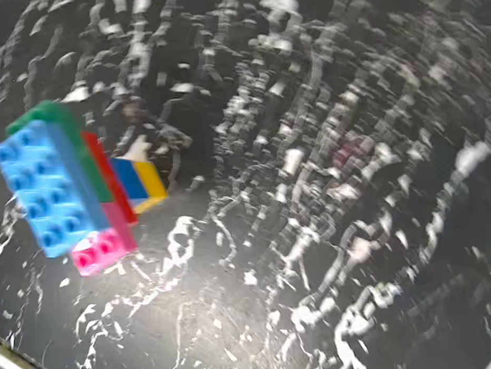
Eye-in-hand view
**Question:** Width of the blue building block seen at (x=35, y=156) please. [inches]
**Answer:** 1.4 in

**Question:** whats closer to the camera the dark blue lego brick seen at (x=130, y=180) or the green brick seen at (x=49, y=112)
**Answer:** the green brick

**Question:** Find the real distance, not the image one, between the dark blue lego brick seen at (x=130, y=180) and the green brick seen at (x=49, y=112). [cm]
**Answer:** 7.0 cm

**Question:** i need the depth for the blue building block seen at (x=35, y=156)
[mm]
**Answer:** 190 mm

